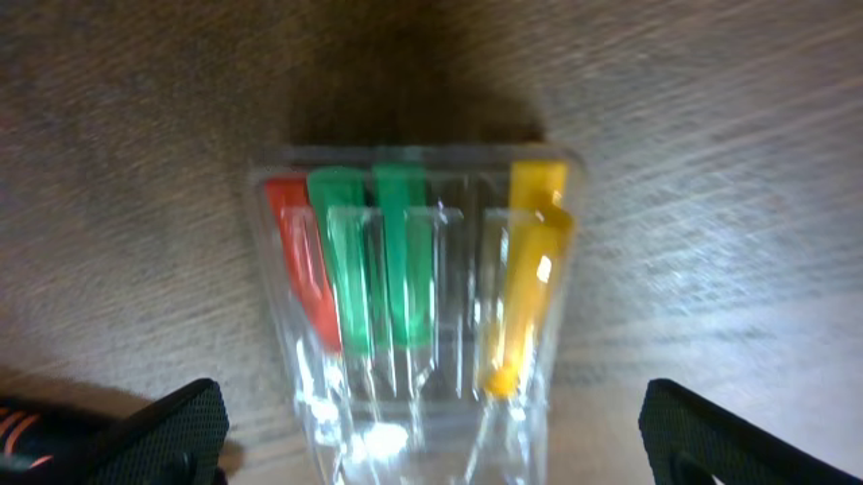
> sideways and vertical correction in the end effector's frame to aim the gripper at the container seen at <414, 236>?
0.3 centimetres to the left, then 2.6 centimetres up
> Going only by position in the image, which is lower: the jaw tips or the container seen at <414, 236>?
the jaw tips
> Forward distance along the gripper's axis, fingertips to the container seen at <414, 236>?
2.9 centimetres
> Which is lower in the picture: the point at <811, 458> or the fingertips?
the point at <811, 458>
